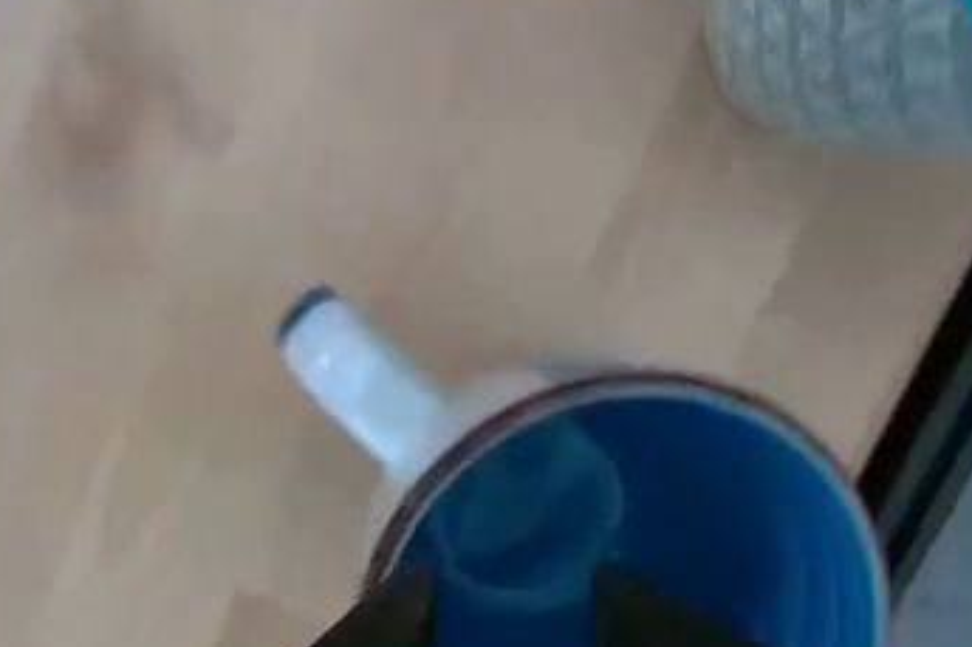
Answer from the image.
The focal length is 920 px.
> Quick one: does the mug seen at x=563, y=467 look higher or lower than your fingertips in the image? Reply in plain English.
The mug seen at x=563, y=467 is higher in the image.
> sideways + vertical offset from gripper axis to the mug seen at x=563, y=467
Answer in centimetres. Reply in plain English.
The in-plane displacement from the gripper axis to the mug seen at x=563, y=467 amounts to 2.6 cm right and 3.4 cm down.
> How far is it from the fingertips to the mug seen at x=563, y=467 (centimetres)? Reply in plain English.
Measured from the fingertips, the mug seen at x=563, y=467 is 13.3 cm away.
